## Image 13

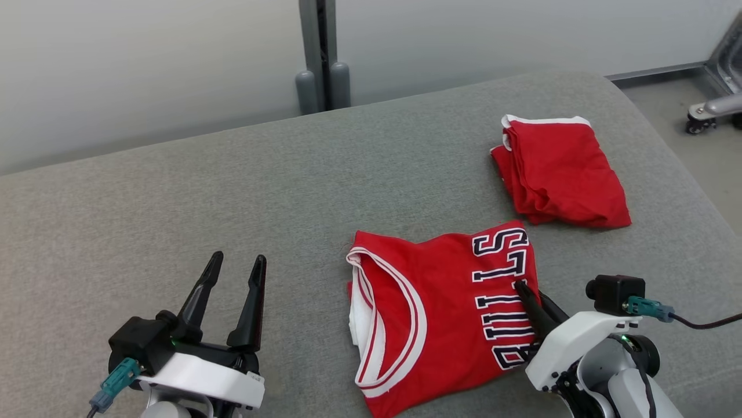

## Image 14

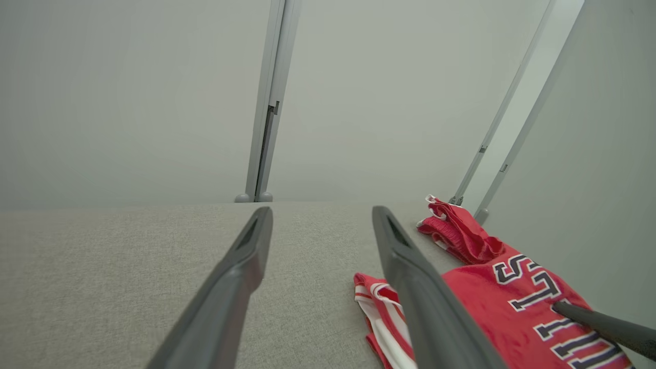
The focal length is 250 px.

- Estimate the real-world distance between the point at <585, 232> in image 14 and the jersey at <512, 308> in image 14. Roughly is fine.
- 92 cm
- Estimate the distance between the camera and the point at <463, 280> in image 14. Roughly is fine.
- 27 cm
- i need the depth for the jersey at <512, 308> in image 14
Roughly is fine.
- 24 cm
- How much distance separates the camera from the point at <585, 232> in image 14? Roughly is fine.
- 83 cm
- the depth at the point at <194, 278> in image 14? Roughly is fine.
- 24 cm
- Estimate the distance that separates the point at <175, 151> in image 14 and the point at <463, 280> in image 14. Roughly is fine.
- 60 cm
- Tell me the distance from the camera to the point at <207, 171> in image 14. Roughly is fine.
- 62 cm
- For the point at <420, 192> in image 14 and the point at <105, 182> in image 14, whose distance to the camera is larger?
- the point at <420, 192> in image 14
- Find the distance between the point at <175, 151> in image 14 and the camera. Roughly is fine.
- 56 cm
